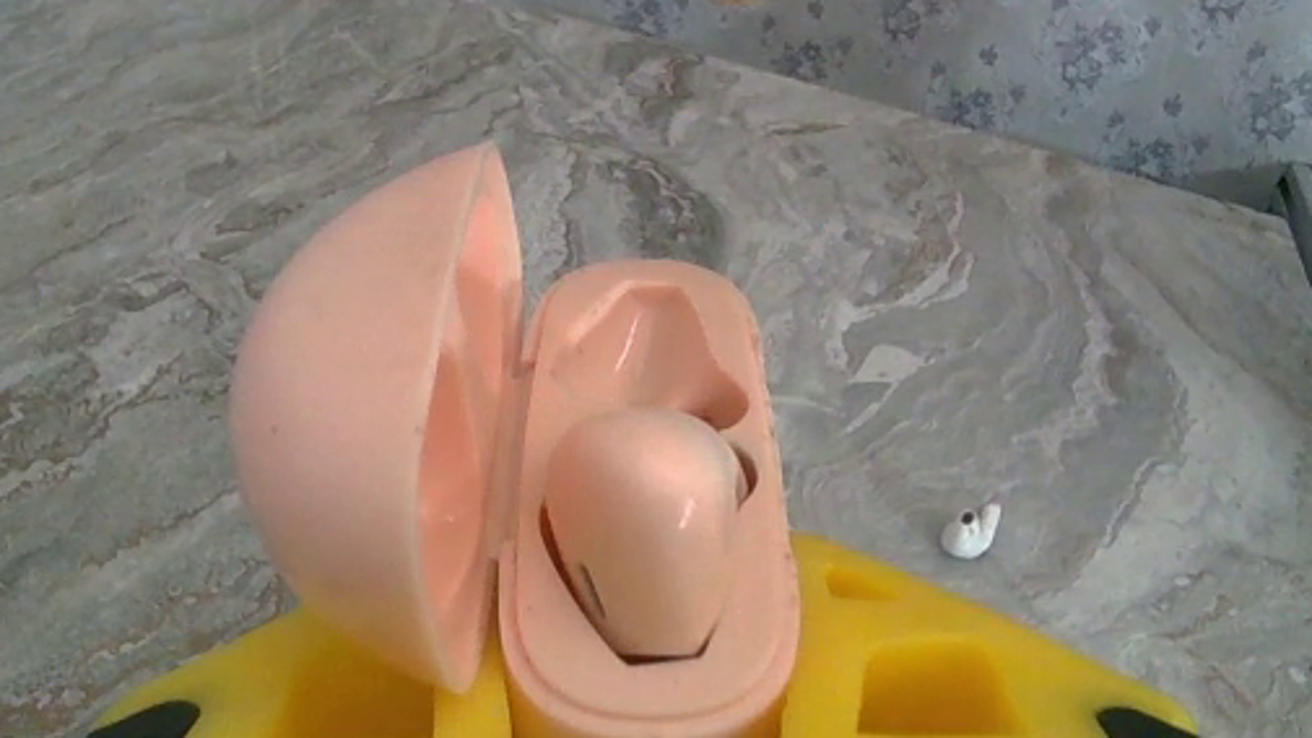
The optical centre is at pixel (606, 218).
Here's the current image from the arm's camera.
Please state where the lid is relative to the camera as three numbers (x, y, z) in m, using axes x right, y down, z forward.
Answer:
-0.013, 0.008, 0.056
